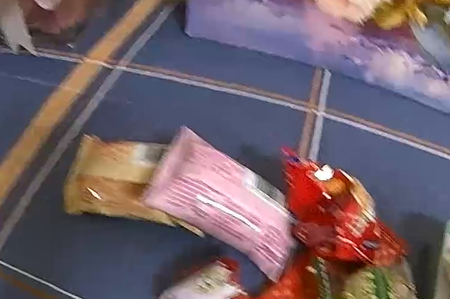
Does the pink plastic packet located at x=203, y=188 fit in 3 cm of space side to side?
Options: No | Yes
No
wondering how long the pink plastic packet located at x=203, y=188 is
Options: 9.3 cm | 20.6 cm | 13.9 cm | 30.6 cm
9.3 cm
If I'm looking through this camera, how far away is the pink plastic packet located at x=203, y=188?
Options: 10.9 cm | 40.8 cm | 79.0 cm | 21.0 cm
21.0 cm
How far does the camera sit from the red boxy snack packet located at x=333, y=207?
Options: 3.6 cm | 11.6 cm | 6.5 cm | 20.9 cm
20.9 cm
